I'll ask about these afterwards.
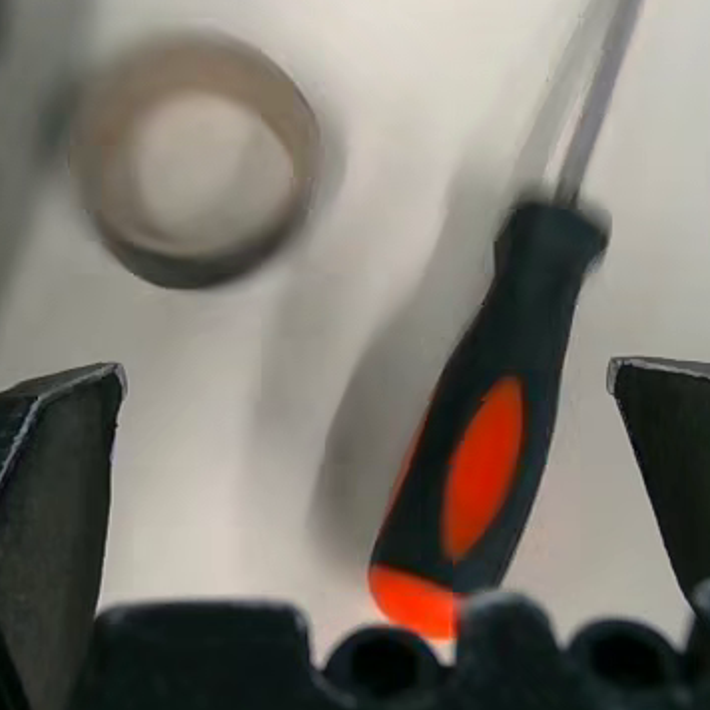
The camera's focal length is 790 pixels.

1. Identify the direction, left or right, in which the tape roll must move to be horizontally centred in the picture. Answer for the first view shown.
Right.
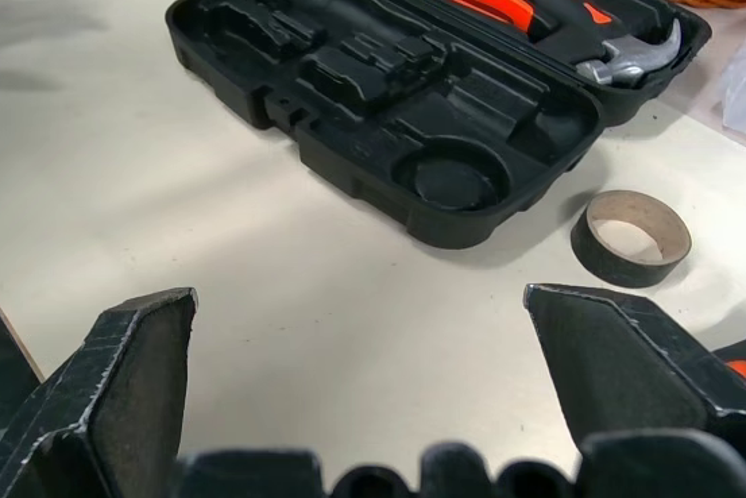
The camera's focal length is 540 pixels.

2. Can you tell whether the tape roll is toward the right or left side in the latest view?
Right.
